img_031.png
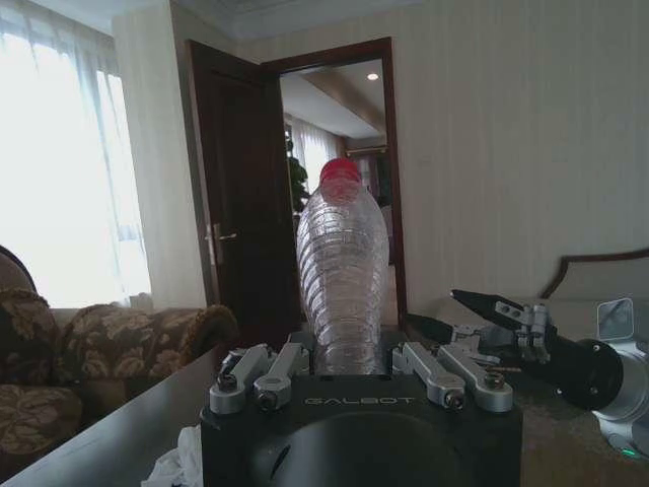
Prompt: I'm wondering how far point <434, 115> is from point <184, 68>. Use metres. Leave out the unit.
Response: 1.45

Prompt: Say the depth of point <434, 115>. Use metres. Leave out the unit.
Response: 2.39

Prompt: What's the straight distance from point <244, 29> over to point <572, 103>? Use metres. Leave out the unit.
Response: 2.07

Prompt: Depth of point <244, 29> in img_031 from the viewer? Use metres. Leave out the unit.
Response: 2.66

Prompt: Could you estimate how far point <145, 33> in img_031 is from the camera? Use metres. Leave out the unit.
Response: 2.15

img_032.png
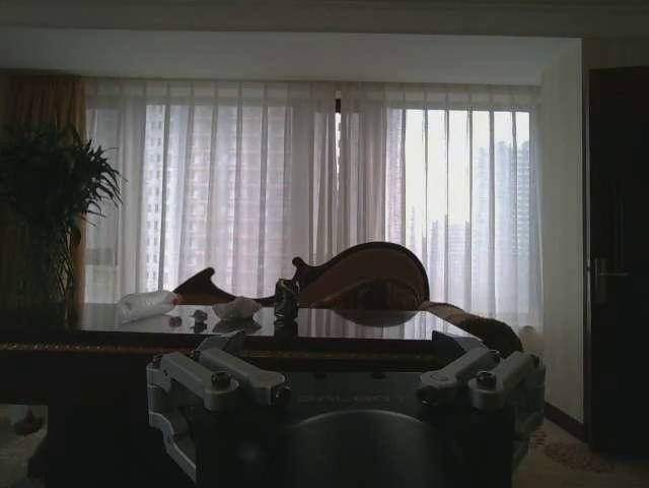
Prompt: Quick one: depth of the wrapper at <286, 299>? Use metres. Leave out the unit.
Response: 0.90

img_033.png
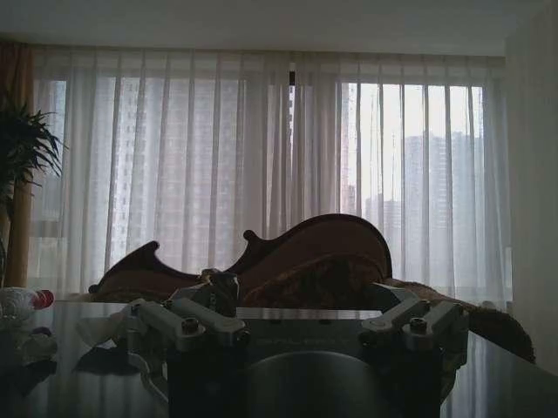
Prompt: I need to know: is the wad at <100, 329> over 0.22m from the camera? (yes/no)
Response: yes

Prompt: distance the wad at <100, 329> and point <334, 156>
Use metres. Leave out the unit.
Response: 2.26

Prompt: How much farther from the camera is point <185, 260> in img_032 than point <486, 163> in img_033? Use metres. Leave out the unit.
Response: 0.43

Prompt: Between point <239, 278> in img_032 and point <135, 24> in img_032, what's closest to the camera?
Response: point <135, 24> in img_032

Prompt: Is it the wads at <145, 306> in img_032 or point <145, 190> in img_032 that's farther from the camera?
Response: point <145, 190> in img_032

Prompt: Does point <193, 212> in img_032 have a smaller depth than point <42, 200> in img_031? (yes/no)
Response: no

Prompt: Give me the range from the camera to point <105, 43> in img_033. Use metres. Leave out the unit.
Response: 2.33

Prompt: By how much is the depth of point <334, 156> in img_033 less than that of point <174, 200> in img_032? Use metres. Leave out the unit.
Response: 0.44

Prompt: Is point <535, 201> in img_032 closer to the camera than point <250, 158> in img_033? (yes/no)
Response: no

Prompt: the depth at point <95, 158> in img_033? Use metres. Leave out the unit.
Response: 2.48

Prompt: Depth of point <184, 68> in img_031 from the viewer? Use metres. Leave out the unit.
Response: 2.13

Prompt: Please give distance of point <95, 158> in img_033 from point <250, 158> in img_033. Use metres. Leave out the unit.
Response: 1.14

